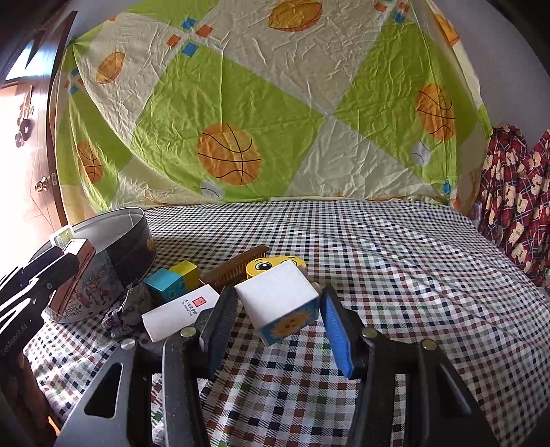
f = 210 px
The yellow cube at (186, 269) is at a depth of 0.227m.
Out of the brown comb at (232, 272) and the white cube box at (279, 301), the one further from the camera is the brown comb.
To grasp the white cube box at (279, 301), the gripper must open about 0.037m.
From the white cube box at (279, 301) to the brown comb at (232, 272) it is 0.134m.
